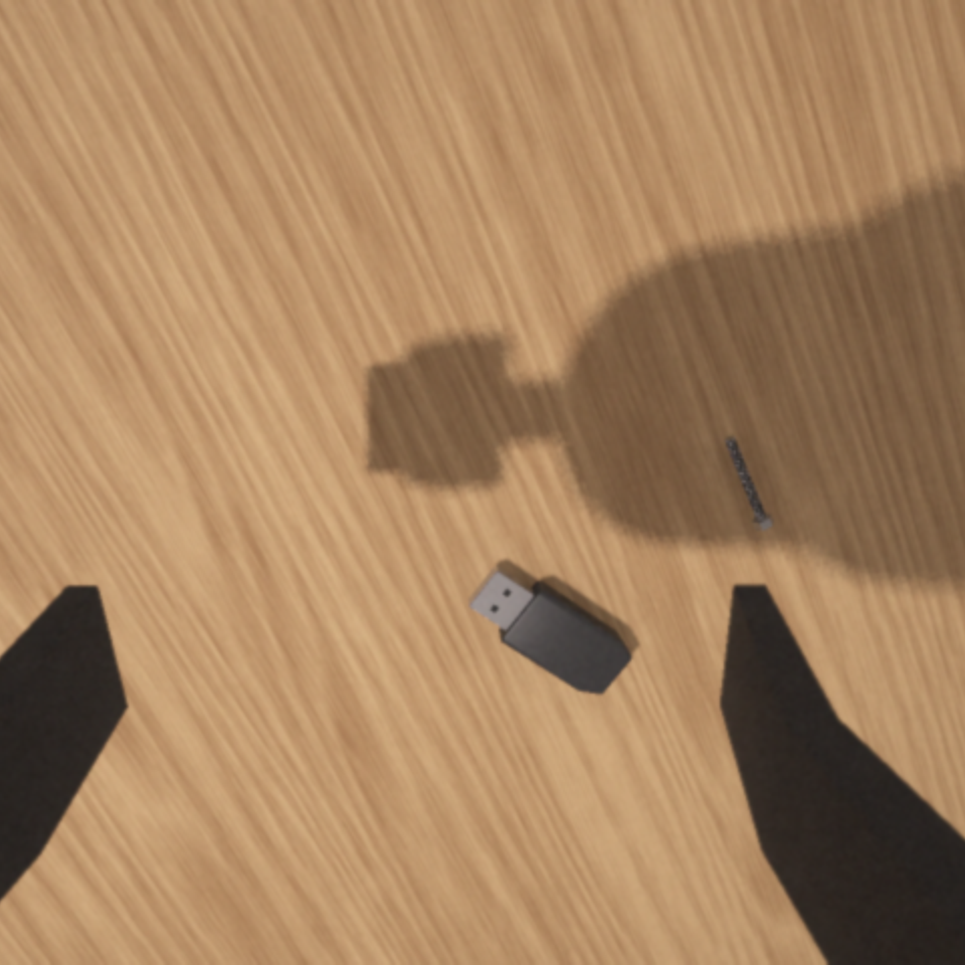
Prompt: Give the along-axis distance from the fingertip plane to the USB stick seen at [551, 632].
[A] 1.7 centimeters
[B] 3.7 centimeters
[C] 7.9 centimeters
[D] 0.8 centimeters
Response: C

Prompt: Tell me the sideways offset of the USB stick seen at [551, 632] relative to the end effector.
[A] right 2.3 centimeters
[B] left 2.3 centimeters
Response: A

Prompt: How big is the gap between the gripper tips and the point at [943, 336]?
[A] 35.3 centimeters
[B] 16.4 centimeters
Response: B

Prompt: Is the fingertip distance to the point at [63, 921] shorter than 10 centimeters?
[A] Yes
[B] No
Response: B

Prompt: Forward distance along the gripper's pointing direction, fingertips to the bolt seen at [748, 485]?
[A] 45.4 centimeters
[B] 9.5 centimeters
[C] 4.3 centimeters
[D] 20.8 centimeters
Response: B

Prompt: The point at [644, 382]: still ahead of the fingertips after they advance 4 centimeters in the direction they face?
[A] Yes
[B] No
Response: A

